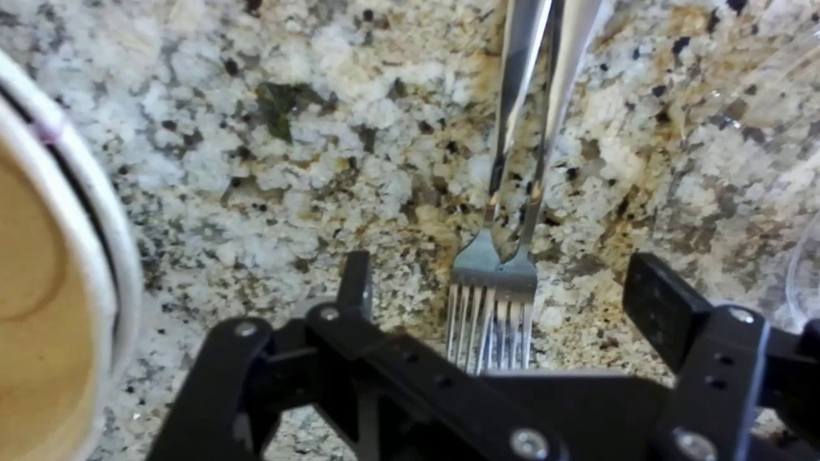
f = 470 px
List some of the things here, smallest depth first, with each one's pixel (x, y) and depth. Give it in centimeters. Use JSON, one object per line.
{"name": "white paper cup", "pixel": [55, 132], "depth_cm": 14.9}
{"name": "white paper cup", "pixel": [58, 304], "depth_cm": 21.7}
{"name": "clear plastic container", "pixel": [737, 210], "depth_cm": 23.5}
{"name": "silver metal fork", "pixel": [473, 272], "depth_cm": 24.5}
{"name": "silver metal fork", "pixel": [508, 318], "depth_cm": 25.8}

